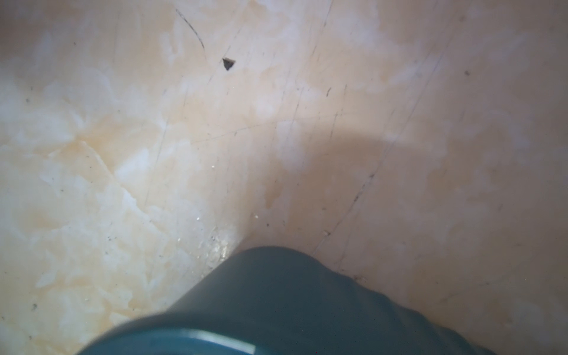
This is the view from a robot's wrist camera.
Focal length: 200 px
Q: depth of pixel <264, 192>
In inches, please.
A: around 4.0 inches
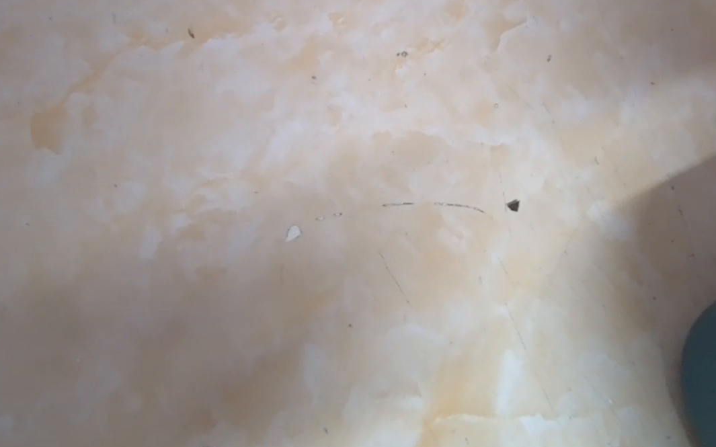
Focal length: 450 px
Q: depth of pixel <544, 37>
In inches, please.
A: around 8.8 inches
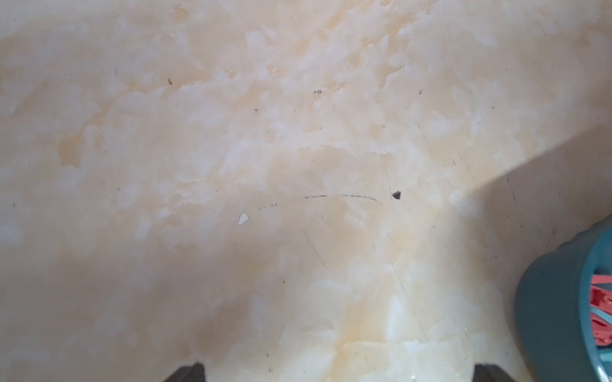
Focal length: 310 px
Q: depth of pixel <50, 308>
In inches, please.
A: around 6.8 inches
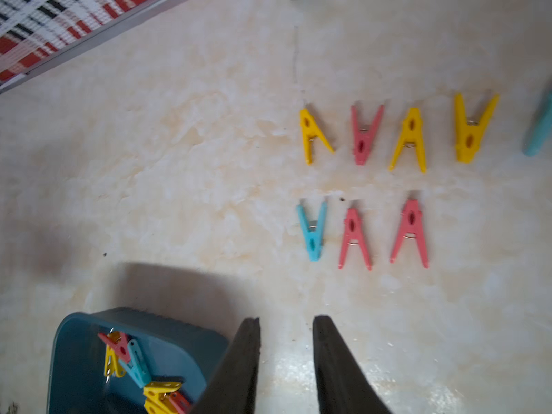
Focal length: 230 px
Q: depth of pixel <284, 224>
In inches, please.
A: around 10.2 inches
